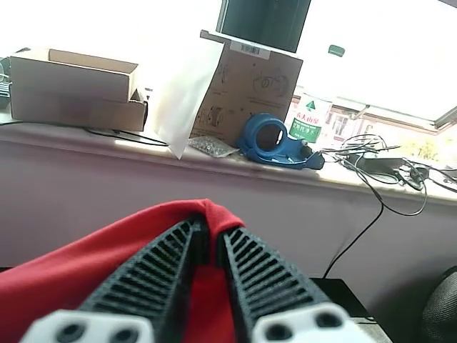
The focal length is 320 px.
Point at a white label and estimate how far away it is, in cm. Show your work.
Pixel: (243, 48)
Endpoints: (231, 44), (269, 55)
Size in the image = √((269 − 231)² + (55 − 44)²) = 40 px
Physical size ≈ 7.1 cm
Depth = focal length × physical size ÷ size in the image = 320 × 7.1 ÷ 40 = 56.8 cm
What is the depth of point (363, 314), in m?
0.677
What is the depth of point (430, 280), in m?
0.841
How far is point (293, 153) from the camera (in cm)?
64.3
